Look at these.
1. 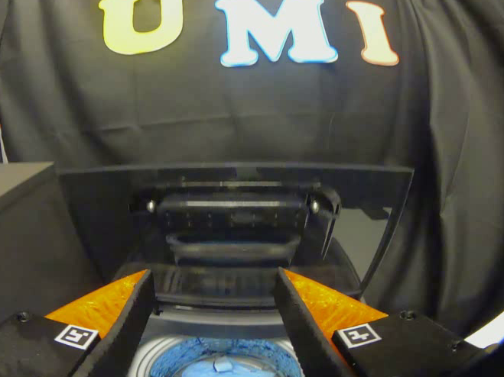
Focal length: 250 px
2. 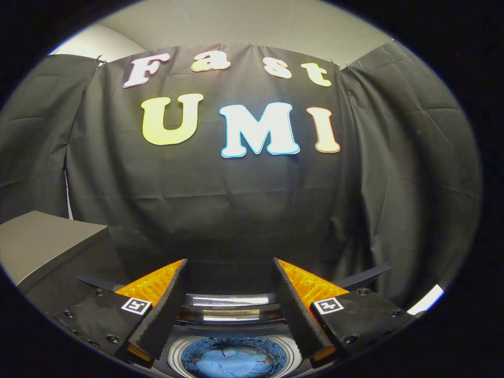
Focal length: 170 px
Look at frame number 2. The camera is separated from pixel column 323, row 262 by 89 centimetres.
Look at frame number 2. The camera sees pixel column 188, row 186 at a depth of 73 centimetres.
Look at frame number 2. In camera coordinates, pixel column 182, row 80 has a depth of 70 centimetres.
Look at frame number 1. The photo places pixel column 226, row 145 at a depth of 76 centimetres.
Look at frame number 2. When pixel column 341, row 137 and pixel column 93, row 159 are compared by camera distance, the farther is pixel column 341, row 137.
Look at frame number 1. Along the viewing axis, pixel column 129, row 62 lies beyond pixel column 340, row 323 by 55 centimetres.
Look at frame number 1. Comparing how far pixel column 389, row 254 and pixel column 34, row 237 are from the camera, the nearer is pixel column 34, row 237.
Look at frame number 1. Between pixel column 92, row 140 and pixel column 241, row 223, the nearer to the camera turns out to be pixel column 241, row 223.
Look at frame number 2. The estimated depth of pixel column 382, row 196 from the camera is 65 centimetres.
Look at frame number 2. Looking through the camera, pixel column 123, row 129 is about 64 centimetres away.
